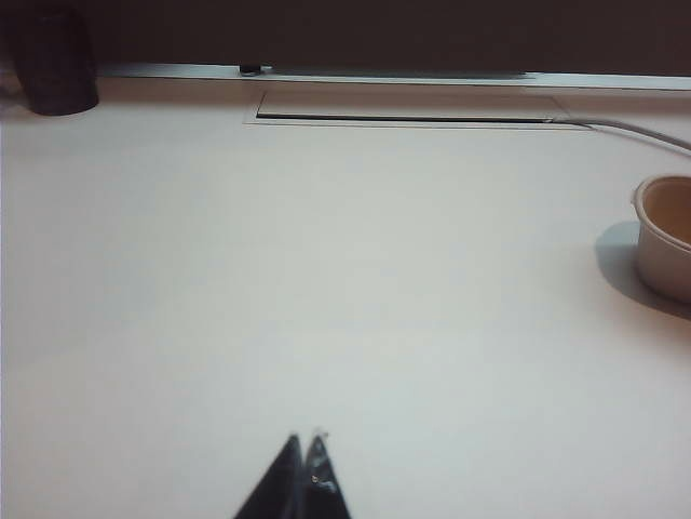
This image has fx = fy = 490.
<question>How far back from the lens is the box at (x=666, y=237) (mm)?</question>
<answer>289 mm.</answer>
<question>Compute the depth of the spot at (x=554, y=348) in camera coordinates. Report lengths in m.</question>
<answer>0.281 m.</answer>
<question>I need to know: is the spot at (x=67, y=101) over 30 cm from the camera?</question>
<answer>Yes.</answer>
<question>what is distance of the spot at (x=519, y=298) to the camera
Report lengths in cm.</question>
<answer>31.4 cm.</answer>
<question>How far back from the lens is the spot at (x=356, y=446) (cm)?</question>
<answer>22.8 cm.</answer>
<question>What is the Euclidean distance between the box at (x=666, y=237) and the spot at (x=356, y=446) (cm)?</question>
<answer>21.7 cm.</answer>
